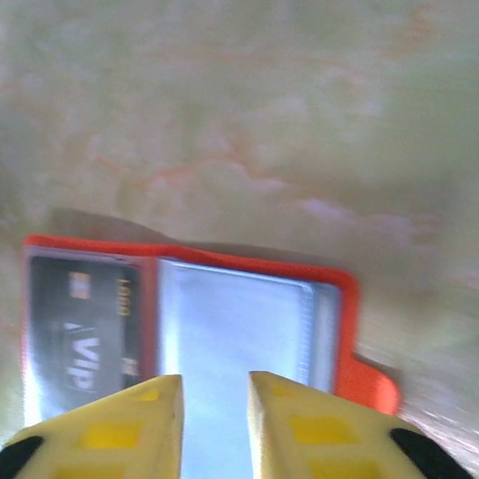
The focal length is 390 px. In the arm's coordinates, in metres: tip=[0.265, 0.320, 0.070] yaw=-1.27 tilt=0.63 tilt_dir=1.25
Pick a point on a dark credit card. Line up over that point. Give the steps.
Dark credit card: at (82, 329)
Spot straight below the gripper: (284, 336)
Error right in the image ≈ -0.087 m
Error up in the image ≈ -0.007 m
Image right, in the arm's axes = (cos(yaw), sin(yaw)) = (cos(-1.27), sin(-1.27)) = (0.296, -0.955)
Image up, in the arm's axes = (-sin(yaw), cos(yaw)) = (0.955, 0.296)
Move = error right · image right + error up · image up = -0.087 · (0.296, -0.955) + (-0.007) · (0.955, 0.296) = (-0.032, 0.081) m
New position = tip + move = (0.265, 0.320) + (-0.032, 0.081) = (0.233, 0.401) m
Distance to move = √((-0.032)² + 0.081²) = 0.087 m
Already lined up (within 0.02 m)? 0.087 ≥ 0.02, so no
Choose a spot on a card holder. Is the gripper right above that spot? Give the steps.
Card holder: at (236, 320)
Spot straight below the gripper: (284, 336)
Error right in the image ≈ -0.018 m
Error up in the image ≈ 0.003 m
Image right, in the arm's axes = (cos(yaw), sin(yaw)) = (cos(-1.27), sin(-1.27)) = (0.296, -0.955)
Image up, in the arm's axes = (-sin(yaw), cos(yaw)) = (0.955, 0.296)
Move = error right · image right + error up · image up = -0.018 · (0.296, -0.955) + 0.003 · (0.955, 0.296) = (-0.002, 0.018) m
New position = tip + move = (0.265, 0.320) + (-0.002, 0.018) = (0.263, 0.338) m
Distance to move = √((-0.002)² + 0.018²) = 0.018 m
Lined up (within 0.02 m)? 0.018 < 0.02, so yes
